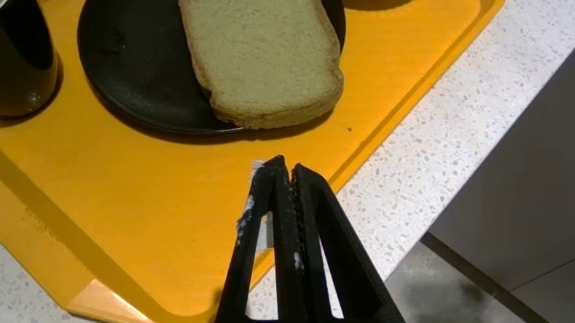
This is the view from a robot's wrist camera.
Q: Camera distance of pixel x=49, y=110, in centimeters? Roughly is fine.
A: 34 centimeters
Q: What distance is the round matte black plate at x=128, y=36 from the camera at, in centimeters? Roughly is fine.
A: 36 centimeters
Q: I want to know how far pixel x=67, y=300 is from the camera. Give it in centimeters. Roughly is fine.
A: 25 centimeters
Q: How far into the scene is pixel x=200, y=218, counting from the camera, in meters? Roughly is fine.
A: 0.30 meters
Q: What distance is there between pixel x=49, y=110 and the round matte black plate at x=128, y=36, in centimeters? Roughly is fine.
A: 8 centimeters
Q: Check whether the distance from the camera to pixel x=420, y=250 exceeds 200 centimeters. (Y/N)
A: N
